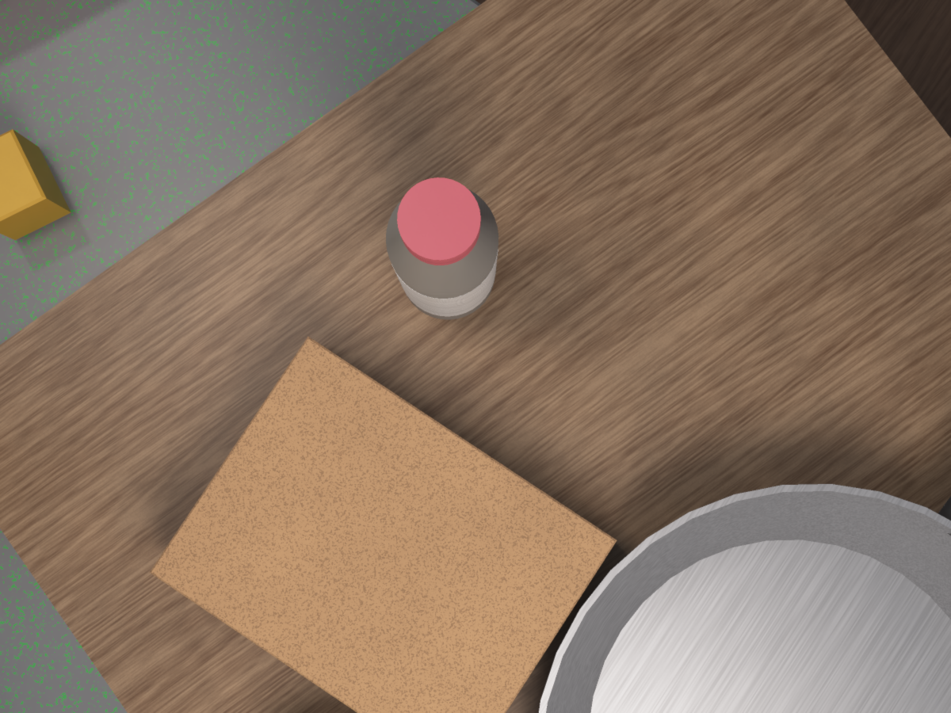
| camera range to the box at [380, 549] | 20 inches |
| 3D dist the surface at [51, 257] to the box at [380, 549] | 8 inches |
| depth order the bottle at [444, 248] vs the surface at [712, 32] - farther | The surface at [712, 32] |
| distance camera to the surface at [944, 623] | 21 inches |
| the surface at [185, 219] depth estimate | 22 inches |
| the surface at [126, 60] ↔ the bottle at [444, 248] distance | 9 inches |
